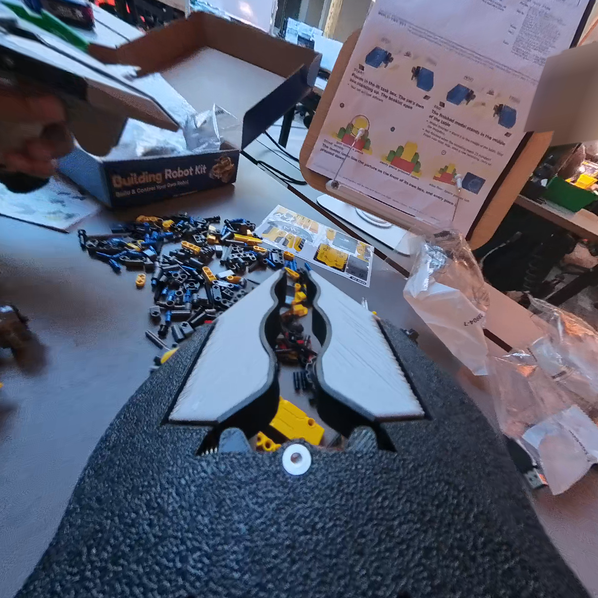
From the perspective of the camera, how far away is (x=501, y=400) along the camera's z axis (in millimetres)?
258

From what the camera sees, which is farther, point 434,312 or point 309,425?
point 434,312

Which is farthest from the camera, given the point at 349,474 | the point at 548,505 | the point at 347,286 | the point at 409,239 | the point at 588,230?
the point at 588,230

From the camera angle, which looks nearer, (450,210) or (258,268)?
(258,268)

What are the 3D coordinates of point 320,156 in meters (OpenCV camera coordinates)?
(0.034, -0.230, 0.406)

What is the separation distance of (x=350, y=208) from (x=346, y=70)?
0.22m

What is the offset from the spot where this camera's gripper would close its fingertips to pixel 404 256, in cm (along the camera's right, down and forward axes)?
(19.8, -6.5, 31.8)

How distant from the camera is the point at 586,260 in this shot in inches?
112.13

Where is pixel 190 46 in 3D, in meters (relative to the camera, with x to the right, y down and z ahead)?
(-0.238, -0.554, 0.551)

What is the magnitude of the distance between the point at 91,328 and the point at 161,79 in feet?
1.70

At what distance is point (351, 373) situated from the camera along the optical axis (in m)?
0.07

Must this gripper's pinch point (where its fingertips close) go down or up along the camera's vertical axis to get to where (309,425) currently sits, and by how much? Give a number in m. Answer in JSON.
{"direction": "down", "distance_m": 0.118}

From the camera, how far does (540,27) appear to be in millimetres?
364

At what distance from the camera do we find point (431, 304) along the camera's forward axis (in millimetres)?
289

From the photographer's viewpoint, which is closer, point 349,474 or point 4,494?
point 349,474

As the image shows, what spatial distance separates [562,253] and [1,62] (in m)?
2.10

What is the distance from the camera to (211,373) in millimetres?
75

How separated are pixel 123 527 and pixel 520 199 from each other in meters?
1.65

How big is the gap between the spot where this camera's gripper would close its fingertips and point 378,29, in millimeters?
449

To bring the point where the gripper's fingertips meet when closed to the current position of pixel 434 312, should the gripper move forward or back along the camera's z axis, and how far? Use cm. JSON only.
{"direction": "forward", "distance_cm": 14.5}

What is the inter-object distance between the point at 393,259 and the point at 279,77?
1.535ft

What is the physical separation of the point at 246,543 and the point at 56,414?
19.9 centimetres

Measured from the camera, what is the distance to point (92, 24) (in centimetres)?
65.8

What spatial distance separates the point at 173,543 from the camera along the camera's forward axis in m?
0.04

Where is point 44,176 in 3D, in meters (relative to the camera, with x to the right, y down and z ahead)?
(-0.222, -0.106, 0.218)

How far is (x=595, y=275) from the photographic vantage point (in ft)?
4.39

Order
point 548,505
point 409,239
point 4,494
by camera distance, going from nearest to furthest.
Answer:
point 4,494
point 548,505
point 409,239
